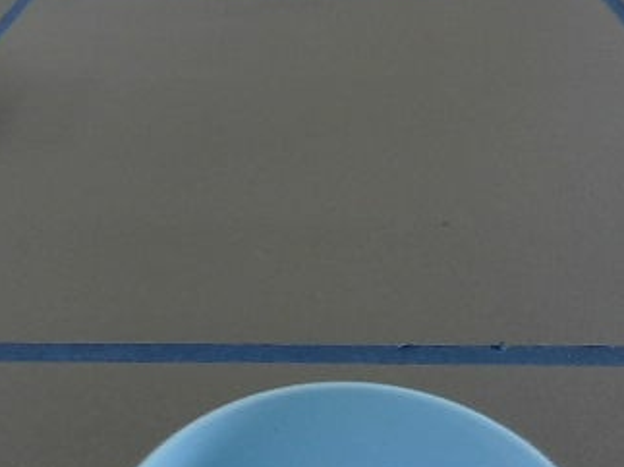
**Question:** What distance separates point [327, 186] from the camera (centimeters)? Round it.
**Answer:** 40 centimeters

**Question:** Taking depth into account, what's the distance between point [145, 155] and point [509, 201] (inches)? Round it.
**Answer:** 7 inches

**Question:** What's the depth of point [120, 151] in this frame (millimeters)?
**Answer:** 426 millimeters

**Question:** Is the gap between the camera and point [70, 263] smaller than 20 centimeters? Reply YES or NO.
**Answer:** NO

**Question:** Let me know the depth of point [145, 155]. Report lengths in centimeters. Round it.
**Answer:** 42 centimeters

